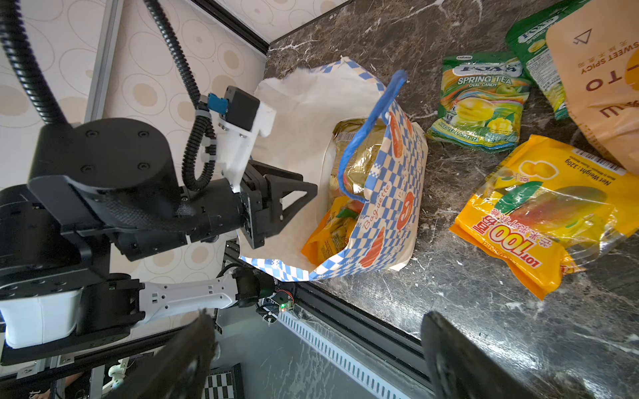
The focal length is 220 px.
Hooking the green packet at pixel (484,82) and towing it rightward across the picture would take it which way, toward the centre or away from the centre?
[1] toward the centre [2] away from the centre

[2]

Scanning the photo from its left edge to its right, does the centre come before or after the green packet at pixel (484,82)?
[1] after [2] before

[2]

